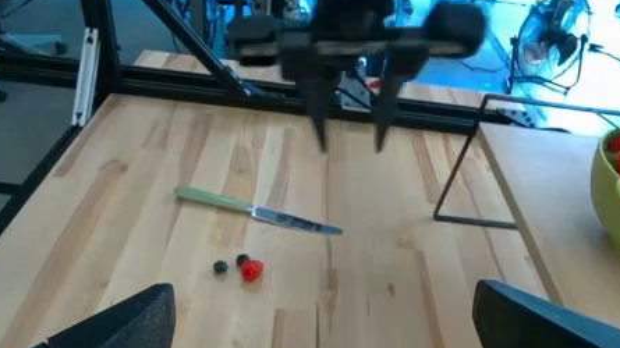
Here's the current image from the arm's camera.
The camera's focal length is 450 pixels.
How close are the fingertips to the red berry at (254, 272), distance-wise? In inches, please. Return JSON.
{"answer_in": 15.3}

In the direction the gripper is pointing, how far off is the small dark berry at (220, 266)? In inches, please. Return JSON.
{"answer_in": 14.2}

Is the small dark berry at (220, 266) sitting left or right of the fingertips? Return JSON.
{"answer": "left"}

